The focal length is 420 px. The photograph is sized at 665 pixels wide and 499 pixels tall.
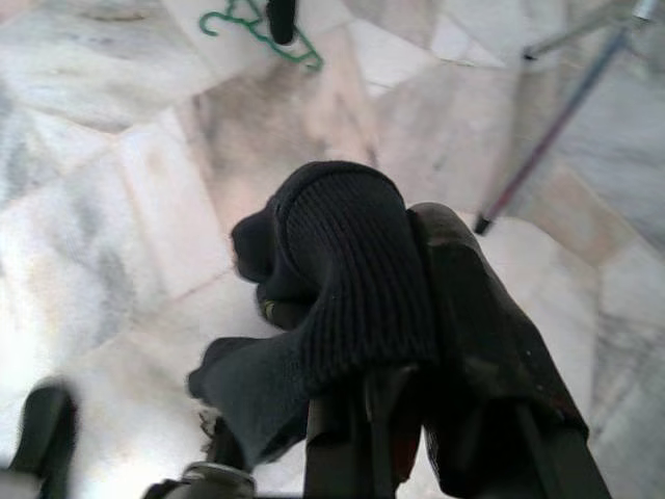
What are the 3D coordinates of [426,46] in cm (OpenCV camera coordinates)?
(18.6, -39.3, 84.4)

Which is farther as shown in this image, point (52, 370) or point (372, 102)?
point (372, 102)

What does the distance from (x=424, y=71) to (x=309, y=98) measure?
241 millimetres

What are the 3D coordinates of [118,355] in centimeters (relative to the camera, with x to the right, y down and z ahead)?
(-32.3, 16.9, 63.3)

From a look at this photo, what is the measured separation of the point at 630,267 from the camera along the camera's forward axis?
80.4 cm

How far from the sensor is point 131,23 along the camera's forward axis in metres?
0.771

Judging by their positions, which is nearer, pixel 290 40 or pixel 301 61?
pixel 290 40

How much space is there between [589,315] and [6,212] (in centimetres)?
99.8

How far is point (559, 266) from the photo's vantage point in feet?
2.558

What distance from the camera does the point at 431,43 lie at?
84.8cm

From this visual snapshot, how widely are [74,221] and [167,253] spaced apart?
0.514 feet

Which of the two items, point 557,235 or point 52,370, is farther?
point 557,235

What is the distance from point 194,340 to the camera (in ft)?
2.127

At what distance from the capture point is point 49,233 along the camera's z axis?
2.176ft

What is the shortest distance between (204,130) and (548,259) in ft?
2.175

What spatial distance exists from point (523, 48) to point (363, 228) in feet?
3.200

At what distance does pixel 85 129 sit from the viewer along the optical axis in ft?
2.330

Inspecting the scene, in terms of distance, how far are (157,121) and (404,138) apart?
0.440 m

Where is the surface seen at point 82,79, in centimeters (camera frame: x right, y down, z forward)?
(-43.7, -28.4, 73.2)

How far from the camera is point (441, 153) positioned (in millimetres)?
788

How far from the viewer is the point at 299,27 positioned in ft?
2.658
